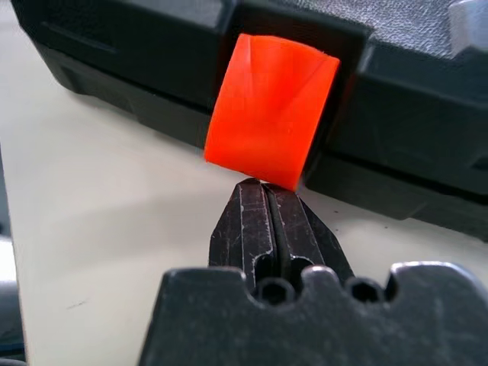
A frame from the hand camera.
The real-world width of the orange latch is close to 1.1 inches.
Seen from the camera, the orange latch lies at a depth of 3.2 inches.
